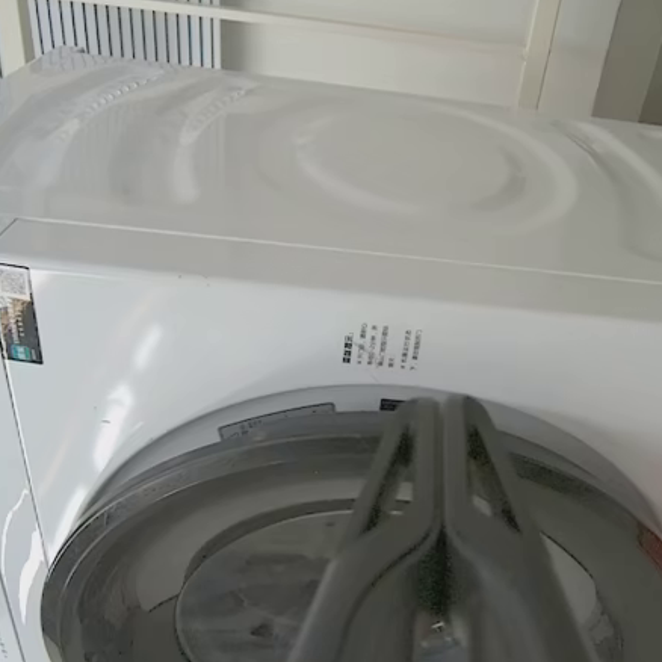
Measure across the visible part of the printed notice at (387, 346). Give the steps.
Real size ≈ 4.9 cm
Edges: (341, 342), (421, 350)
Size in pixels = √((421 - 341)² + (350 - 342)²) = 80 px
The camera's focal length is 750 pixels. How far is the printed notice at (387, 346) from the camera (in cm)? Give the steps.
Depth = focal length · real size / size in pixels = 750 · 4.9 / 80 = 45.9 cm
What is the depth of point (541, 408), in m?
0.487
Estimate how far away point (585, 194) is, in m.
0.639
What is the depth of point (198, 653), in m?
0.607
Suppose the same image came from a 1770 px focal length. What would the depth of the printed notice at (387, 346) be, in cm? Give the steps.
Depth = focal length · real size / size in pixels = 1770 · 4.9 / 80 = 108.4 cm
